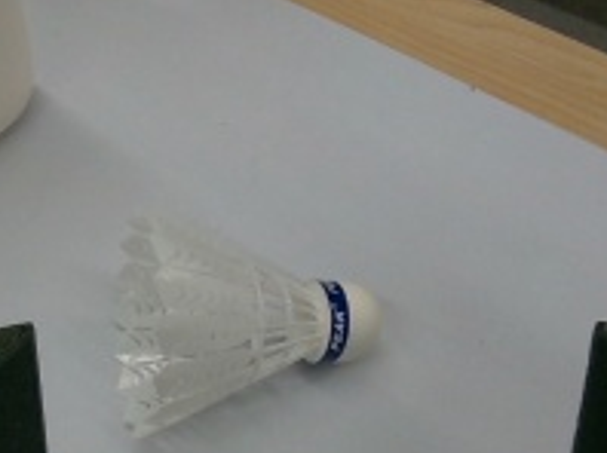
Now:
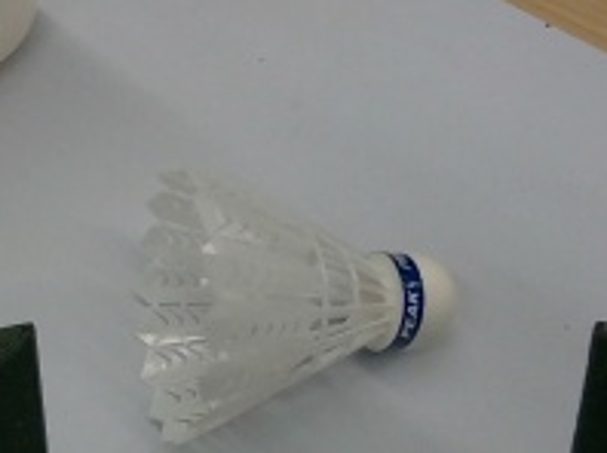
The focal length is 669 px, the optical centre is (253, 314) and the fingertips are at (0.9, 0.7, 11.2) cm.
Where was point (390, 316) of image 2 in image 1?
[322, 332]
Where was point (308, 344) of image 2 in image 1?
[251, 355]
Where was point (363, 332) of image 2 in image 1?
[298, 345]
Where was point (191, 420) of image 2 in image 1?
[158, 424]
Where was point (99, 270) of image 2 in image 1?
[82, 303]
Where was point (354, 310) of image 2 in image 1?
[288, 327]
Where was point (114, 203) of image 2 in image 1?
[95, 246]
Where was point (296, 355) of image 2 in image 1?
[242, 365]
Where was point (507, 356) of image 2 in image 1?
[428, 366]
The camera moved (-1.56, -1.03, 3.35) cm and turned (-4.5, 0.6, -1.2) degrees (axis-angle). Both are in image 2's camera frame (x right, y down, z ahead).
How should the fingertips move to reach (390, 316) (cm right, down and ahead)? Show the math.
In image 1: (322, 332)
Lens distortion: small
Corrected for the turn = (322, 332) rotated by (4.5, -0.6, 1.2) degrees = (315, 281)
Disparity in x = 315 - 390 = -75 px
Pixels from centre = 315 - 253 = 62 px
Depth = (focal length * move right - pixels from centre * move ahead) / disparity = (669 * (-1.56) - 62 * 3.35) / (-75) = (-1043.64 - 207.7) / (-75) = -1251.34 / (-75) = 16.7 cm
Right of the camera = (x - centre x) * depth / focal length = (390 - 253) * 16.7 / 669 = 3.4 cm
Down from the camera = (y - centre y) * depth / focal length = (316 - 314) * 16.7 / 669 = 0.0 cm
From the fingertips = (right, down, depth) - fingertips = (3.4, 0.0, 16.7) - (0.9, 0.7, 11.2) = (2.5, -0.7, 5.5) cm
Between the fingers? no
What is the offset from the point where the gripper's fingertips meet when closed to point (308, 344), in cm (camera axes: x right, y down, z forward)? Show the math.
In image 1: (251, 355)
Lens distortion: small
Corrected for the turn = (251, 355) rotated by (4.5, -0.6, 1.2) degrees = (244, 302)
Disparity in x = 244 - 308 = -64 px
Pixels from centre = 244 - 253 = -9 px
Depth = (focal length * move right - pixels from centre * move ahead) / disparity = (669 * (-1.56) - (-9) * 3.35) / (-64) = (-1043.64 - (-30.15)) / (-64) = -1013.49 / (-64) = 15.8 cm
Right of the camera = (x - centre x) * depth / focal length = (308 - 253) * 15.8 / 669 = 1.3 cm
Down from the camera = (y - centre y) * depth / focal length = (344 - 314) * 15.8 / 669 = 0.7 cm
From the fingertips = (right, down, depth) - fingertips = (1.3, 0.7, 15.8) - (0.9, 0.7, 11.2) = (0.4, 0.0, 4.6) cm
Between the fingers? no
